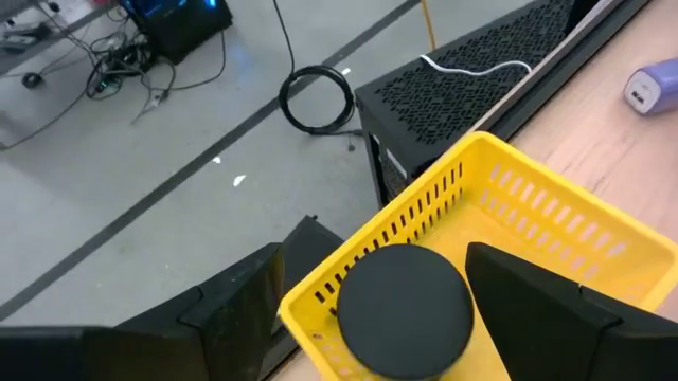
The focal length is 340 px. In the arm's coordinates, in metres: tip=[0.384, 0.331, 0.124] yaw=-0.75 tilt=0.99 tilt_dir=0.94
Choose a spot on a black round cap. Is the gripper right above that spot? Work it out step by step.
Black round cap: at (408, 307)
Going straight down, the gripper lands at: (378, 272)
Offset right in the picture ≈ 0.009 m
Offset up in the picture ≈ -0.013 m
Picture right, in the arm's axes = (cos(yaw), sin(yaw)) = (cos(-0.75), sin(-0.75)) = (0.732, -0.682)
Picture up, in the arm's axes = (-sin(yaw), cos(yaw)) = (0.682, 0.732)
Move = offset right × picture right + offset up × picture up = 0.009 × (0.732, -0.682) + (-0.013) × (0.682, 0.732) = (-0.002, -0.016) m
New position = tip + move = (0.384, 0.331) + (-0.002, -0.016) = (0.382, 0.315) m
Length of the move = √((-0.002)² + (-0.016)²) = 0.016 m
Lined up (within 0.02 m)? 0.016 < 0.02, so yes
